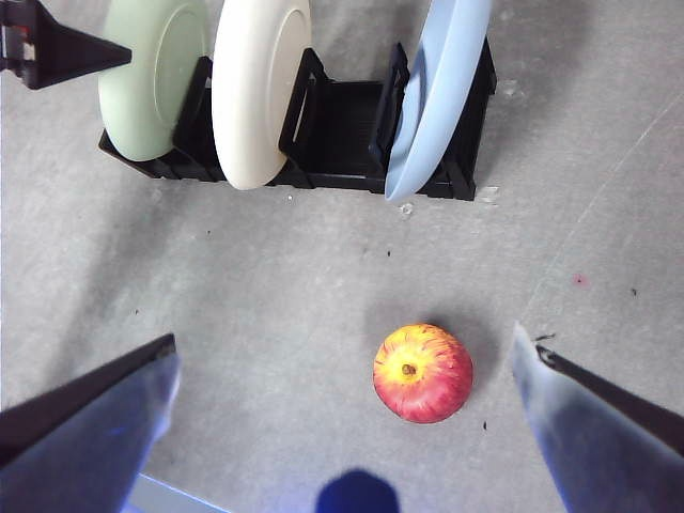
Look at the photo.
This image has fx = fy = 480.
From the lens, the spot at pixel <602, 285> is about 368 mm away.
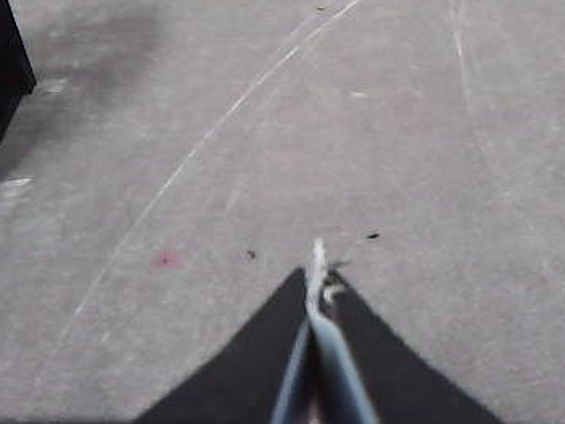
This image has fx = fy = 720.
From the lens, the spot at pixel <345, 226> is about 320 mm away.
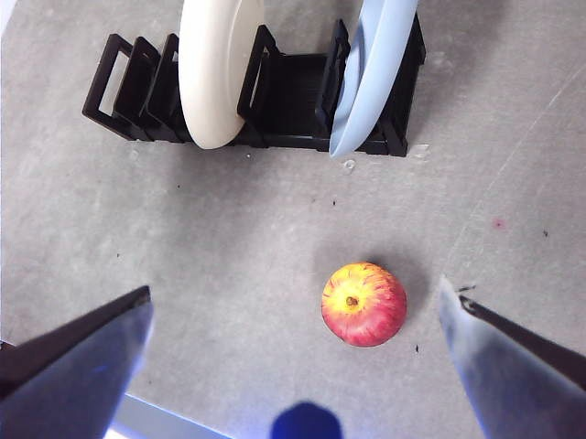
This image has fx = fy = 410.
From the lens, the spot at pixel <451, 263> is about 380 mm away.
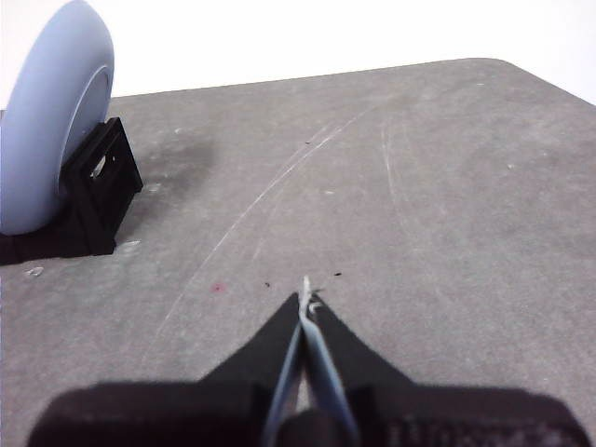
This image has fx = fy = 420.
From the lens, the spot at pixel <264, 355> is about 88 mm away.
